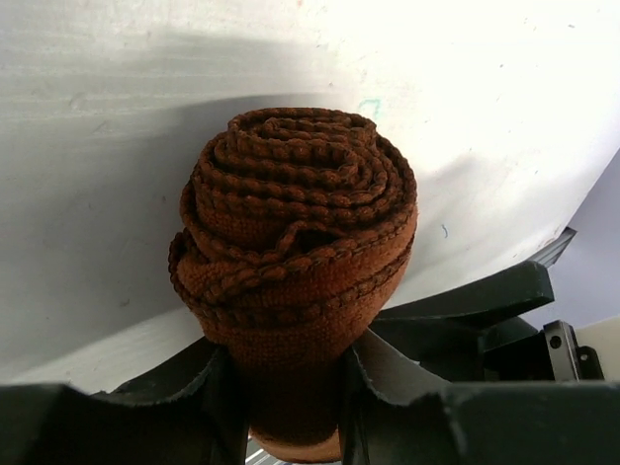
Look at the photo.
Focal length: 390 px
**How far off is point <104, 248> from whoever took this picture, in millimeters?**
113 mm.

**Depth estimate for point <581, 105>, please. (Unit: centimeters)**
31.8 cm.

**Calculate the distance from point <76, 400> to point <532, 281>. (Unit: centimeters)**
19.6 cm.

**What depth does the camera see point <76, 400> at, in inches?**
1.4 in.

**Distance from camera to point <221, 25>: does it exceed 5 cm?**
Yes.

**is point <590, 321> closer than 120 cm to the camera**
Yes.

